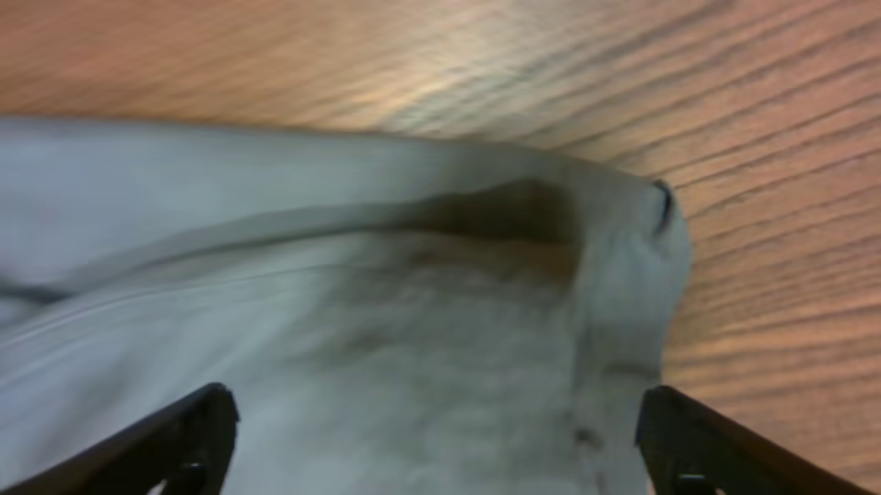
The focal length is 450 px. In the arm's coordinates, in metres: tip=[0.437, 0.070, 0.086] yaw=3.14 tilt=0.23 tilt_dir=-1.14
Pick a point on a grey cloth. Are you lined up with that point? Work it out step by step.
Grey cloth: at (417, 288)
Where the gripper would land: (459, 285)
Error right in the image ~ -0.017 m
Error up in the image ~ -0.002 m
Image right, in the arm's axes = (cos(yaw), sin(yaw)) = (cos(3.14), sin(3.14)) = (-1.000, 0.002)
Image up, in the arm's axes = (-sin(yaw), cos(yaw)) = (-0.002, -1.000)
Move = error right * image right + error up * image up = -0.017 * (-1.000, 0.002) + (-0.002) * (-0.002, -1.000) = (0.017, 0.002) m
Goal = tip + move = (0.437, 0.070) + (0.017, 0.002) = (0.454, 0.072) m
Length of the move = sqrt(0.017**2 + 0.002**2) = 0.017 m
Lined up (within 0.02 m)? 0.017 < 0.02, so yes
